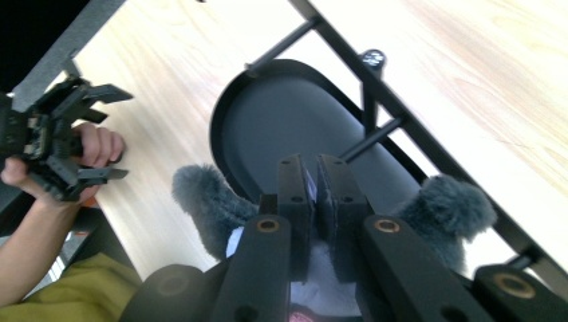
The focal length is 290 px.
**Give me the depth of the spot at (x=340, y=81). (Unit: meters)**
0.321 m.

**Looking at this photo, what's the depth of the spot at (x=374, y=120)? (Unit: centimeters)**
22.0 cm.

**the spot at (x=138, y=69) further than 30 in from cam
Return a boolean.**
False

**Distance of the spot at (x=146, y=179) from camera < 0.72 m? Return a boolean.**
True

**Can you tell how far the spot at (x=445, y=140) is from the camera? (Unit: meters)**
0.286 m.

